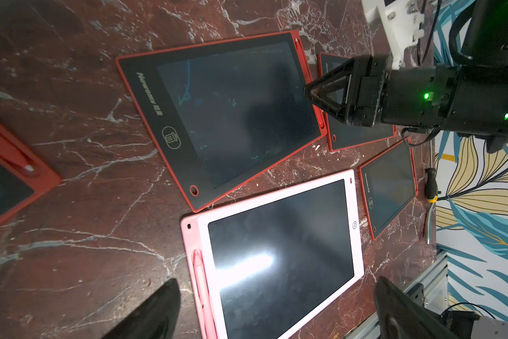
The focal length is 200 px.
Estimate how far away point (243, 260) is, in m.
0.229
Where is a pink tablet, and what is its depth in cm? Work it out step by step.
Position in the image: (282, 261)
Opposite edges: (260, 194), (299, 329)
Apparent span = sqrt((299 - 260)^2 + (329 - 194)^2) = 141 px
Real span ≈ 19.1 cm
Distance from the camera = focal length * real span / apparent span = 200 * 19.1 / 141 = 27.1 cm
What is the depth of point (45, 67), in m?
0.142
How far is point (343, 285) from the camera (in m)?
0.334
